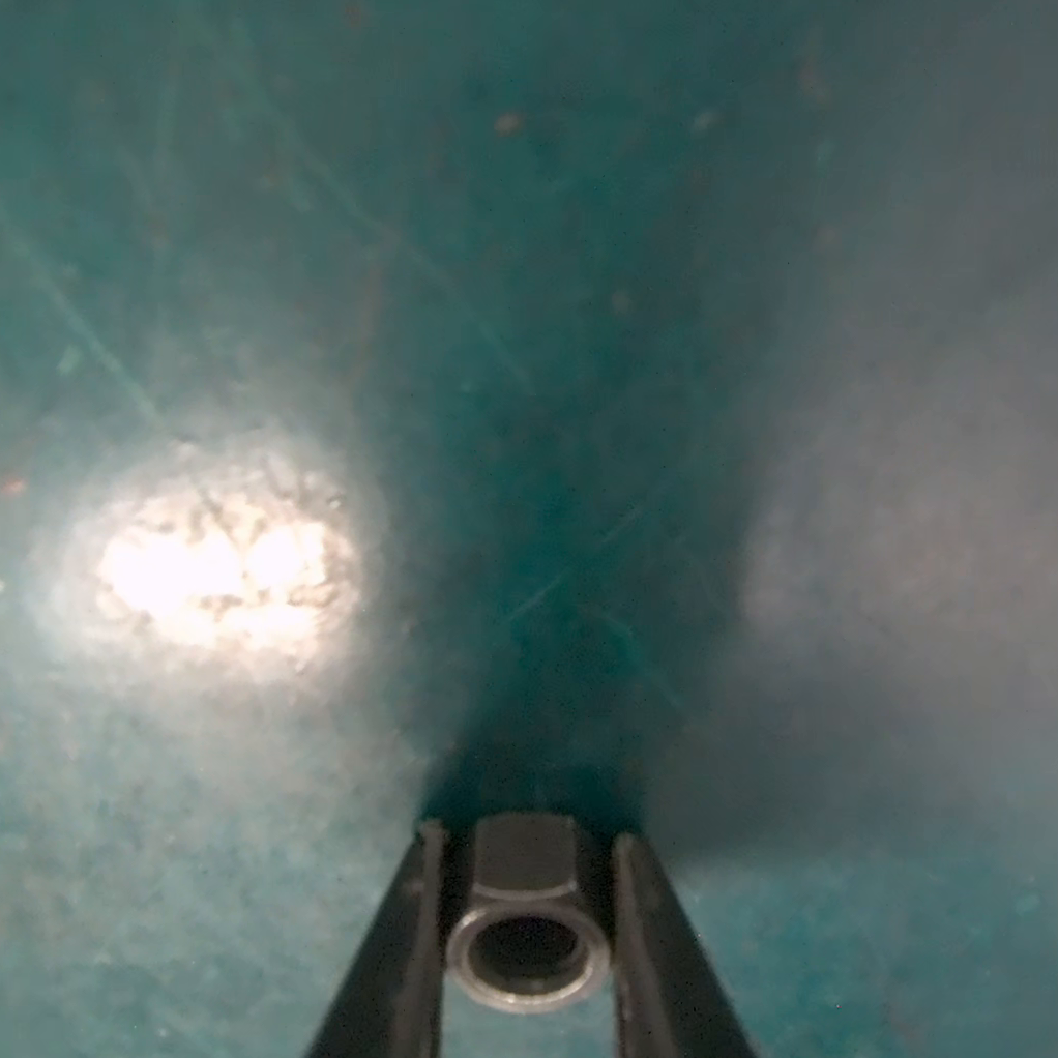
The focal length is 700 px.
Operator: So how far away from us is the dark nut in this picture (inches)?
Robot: Approximately 3.5 inches
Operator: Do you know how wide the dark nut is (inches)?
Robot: Approximately 0.7 inches
